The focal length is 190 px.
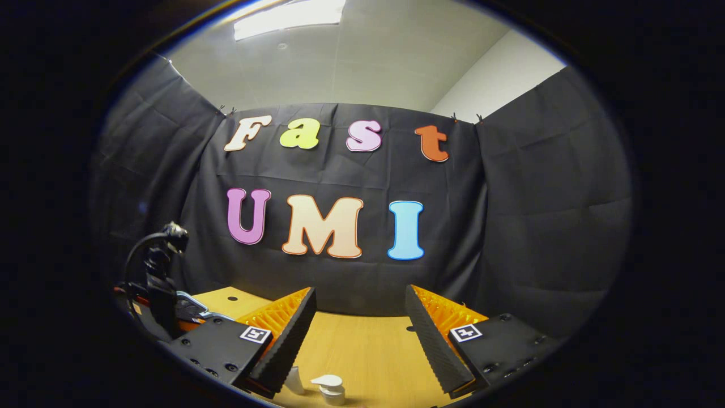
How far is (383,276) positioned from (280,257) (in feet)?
1.610

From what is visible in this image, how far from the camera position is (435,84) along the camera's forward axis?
5.622 feet

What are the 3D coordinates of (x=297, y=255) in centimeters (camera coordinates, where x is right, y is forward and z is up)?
(-30.0, 77.4, -24.5)

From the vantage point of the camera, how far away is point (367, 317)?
2.413 feet

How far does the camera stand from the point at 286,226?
0.793 m

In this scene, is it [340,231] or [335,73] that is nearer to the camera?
[340,231]

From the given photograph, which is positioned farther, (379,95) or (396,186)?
(379,95)

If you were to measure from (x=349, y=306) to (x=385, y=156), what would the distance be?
34.81 inches

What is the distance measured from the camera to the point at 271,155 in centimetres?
87.6

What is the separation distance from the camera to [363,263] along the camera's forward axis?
776 millimetres

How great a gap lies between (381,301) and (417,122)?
1.168 meters

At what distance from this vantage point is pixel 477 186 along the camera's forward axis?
880 mm

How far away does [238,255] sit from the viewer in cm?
74.5

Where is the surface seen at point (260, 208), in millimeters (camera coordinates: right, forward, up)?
(-498, 786, 1)

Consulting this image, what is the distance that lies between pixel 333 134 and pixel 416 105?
2.090 metres

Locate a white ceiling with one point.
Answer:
[363,62]

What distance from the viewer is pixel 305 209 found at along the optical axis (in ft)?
2.686

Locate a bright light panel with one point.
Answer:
(288, 16)

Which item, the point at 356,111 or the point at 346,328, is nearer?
the point at 346,328
